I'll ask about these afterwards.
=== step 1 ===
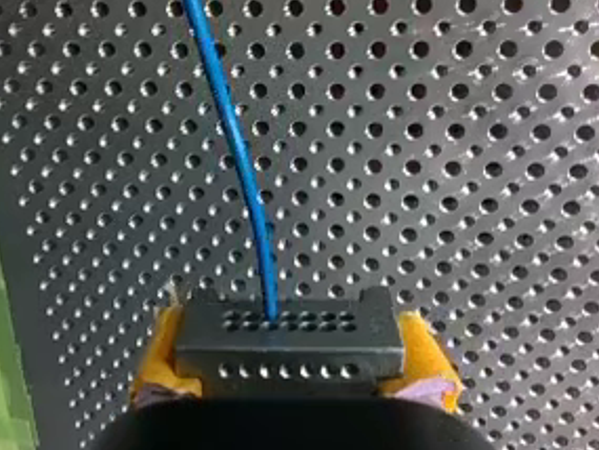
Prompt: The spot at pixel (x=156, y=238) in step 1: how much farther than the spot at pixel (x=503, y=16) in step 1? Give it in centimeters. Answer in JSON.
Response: {"answer_cm": 8.7}

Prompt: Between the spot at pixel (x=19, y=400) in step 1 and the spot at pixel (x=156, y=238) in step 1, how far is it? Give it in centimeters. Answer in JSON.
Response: {"answer_cm": 18.9}

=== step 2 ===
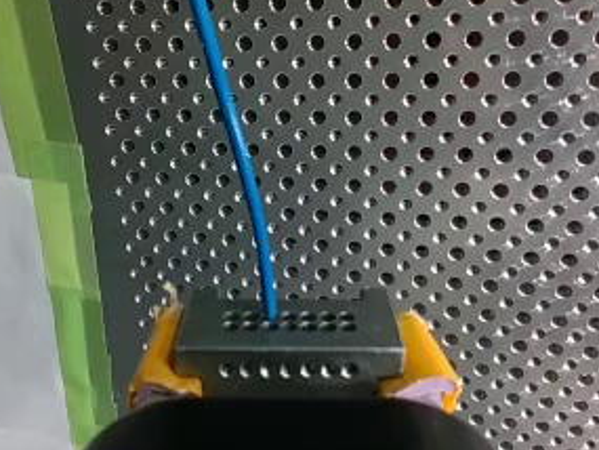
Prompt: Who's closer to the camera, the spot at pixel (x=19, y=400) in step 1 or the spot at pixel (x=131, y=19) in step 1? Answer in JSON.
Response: {"answer": "spot at pixel (x=131, y=19) in step 1"}

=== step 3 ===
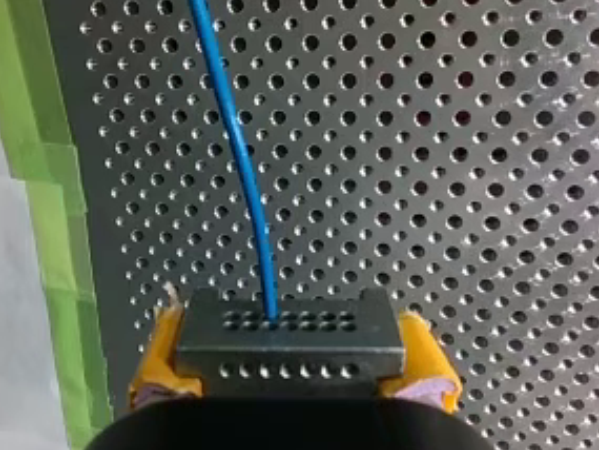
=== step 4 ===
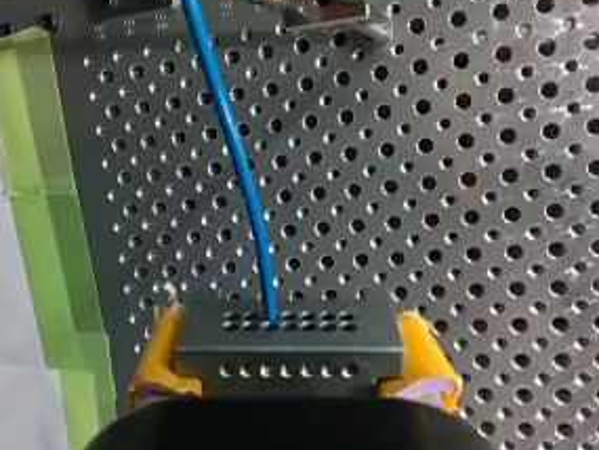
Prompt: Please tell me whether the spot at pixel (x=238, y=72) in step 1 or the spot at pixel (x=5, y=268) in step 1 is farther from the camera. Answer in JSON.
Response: {"answer": "spot at pixel (x=5, y=268) in step 1"}

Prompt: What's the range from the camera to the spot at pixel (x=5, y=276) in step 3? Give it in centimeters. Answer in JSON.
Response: {"answer_cm": 45.7}

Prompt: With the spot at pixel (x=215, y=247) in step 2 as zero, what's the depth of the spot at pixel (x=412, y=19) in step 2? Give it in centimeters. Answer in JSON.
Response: {"answer_cm": -7.8}

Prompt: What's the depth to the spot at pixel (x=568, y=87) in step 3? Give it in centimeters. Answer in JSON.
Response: {"answer_cm": 32.6}

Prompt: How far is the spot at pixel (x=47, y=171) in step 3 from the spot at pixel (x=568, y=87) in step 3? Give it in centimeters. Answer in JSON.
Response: {"answer_cm": 31.2}

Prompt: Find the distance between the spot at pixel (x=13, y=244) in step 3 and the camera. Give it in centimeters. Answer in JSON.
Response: {"answer_cm": 44.2}

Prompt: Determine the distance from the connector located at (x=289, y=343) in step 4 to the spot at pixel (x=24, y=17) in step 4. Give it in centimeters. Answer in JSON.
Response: {"answer_cm": 34.8}

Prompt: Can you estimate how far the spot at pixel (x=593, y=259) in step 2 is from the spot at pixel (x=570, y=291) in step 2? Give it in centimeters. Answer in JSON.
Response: {"answer_cm": 2.4}

